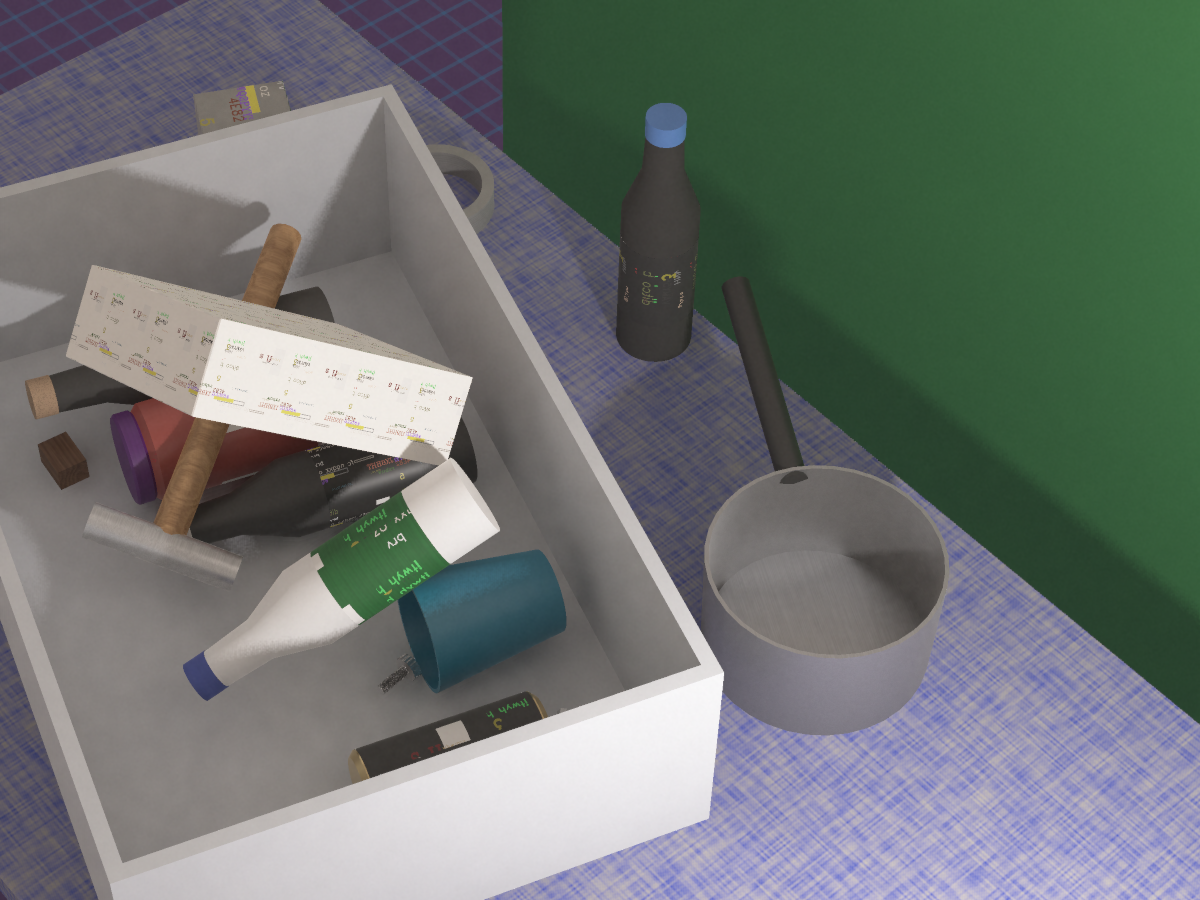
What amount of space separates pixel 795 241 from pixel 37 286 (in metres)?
0.773

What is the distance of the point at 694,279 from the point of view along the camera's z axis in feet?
6.525

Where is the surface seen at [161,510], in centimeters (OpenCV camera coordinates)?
(-31.1, 4.3, 182.6)

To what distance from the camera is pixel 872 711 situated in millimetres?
1793

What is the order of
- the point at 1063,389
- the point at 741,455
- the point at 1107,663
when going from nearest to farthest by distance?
the point at 1107,663
the point at 741,455
the point at 1063,389

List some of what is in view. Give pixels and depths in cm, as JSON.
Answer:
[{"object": "pot", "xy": [816, 576], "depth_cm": 188.9}, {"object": "hammer", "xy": [195, 464], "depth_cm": 184.5}]

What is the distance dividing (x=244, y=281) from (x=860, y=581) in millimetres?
553

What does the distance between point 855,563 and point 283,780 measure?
45.0 cm

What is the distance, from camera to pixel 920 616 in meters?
1.865

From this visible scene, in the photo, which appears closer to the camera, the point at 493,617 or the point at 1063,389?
the point at 493,617

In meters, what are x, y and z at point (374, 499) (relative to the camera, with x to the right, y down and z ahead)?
(-0.165, 0.036, 1.882)

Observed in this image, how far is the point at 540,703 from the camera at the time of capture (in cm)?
175.0

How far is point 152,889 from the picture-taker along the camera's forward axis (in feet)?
5.050

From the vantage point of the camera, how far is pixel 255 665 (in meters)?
1.751

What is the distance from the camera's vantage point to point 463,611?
69.43 inches

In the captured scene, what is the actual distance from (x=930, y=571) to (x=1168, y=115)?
41.1 centimetres

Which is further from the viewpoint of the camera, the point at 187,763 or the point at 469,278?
the point at 469,278

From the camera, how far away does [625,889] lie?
5.637 feet
